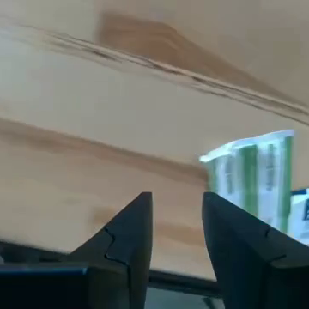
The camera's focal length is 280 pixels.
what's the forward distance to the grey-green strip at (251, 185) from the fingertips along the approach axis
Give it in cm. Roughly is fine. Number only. 4
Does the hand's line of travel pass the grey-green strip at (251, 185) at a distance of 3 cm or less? No
